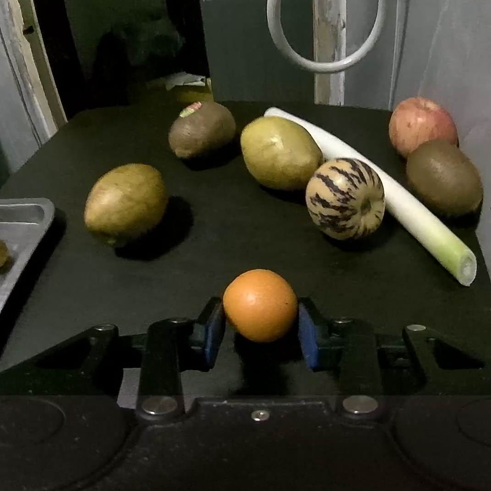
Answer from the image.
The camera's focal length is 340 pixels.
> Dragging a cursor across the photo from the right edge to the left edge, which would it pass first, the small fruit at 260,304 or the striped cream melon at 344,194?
the striped cream melon
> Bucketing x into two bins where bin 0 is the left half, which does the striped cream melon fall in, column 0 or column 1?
column 1
